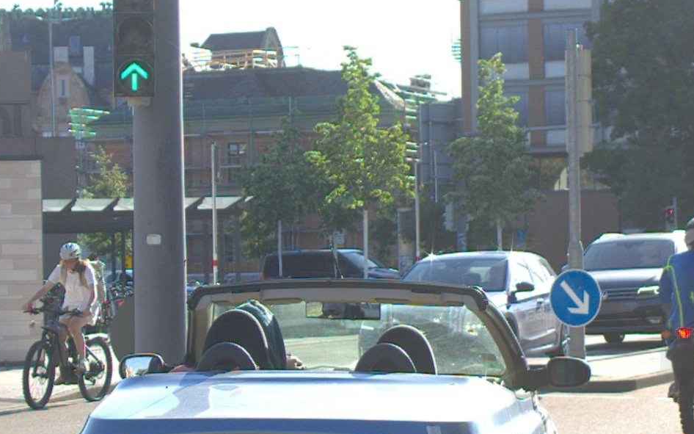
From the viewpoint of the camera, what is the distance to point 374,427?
782 cm

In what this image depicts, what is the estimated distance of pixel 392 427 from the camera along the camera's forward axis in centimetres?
782

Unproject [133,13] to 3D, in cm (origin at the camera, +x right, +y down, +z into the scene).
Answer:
(-135, -128, 1592)

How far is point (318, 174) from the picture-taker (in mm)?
63995

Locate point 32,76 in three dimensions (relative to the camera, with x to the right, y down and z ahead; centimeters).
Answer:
(-906, -405, 7234)

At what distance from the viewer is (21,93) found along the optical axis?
72264 millimetres

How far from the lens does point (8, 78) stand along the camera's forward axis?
72172 mm

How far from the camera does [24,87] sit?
7227 cm

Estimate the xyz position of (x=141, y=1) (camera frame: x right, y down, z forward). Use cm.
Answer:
(-130, -136, 1597)

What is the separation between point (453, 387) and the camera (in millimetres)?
9044

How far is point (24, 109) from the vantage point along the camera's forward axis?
72.3m

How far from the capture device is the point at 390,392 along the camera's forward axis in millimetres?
8292
